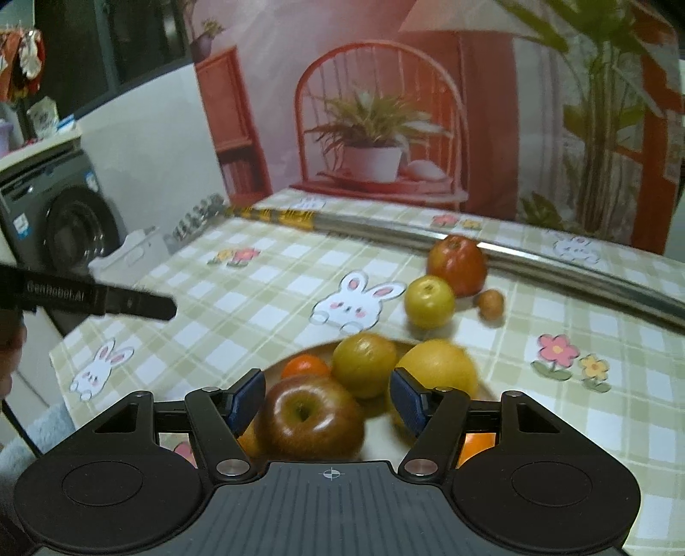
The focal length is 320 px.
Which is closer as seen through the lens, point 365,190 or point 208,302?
point 208,302

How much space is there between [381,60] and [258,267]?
52.7 cm

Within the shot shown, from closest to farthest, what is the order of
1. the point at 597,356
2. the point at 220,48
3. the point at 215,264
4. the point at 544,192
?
the point at 597,356 → the point at 215,264 → the point at 544,192 → the point at 220,48

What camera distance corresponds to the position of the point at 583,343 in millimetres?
233

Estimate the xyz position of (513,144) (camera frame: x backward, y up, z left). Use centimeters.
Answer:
(-52.9, 32.1, -38.0)

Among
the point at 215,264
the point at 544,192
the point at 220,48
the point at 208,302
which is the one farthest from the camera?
the point at 220,48

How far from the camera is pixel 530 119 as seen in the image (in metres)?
0.474

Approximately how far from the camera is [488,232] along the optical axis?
0.426 meters

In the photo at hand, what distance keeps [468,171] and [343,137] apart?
0.311 meters

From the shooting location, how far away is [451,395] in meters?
0.089

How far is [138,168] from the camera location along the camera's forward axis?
1.252 metres

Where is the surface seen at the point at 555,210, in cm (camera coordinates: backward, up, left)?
(-55.6, 19.4, -49.6)

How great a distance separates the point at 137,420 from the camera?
68 mm

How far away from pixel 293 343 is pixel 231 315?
102mm

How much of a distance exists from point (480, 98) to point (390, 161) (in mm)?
269

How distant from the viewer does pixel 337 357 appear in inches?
8.73

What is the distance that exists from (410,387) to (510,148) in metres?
0.652

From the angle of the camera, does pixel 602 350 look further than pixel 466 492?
Yes

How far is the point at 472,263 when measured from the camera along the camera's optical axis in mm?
296

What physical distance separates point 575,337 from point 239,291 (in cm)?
39.8

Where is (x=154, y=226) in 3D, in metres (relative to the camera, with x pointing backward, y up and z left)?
(-1.275, 0.329, 0.800)

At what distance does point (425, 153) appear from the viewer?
0.644m

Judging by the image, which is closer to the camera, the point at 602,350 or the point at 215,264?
the point at 602,350
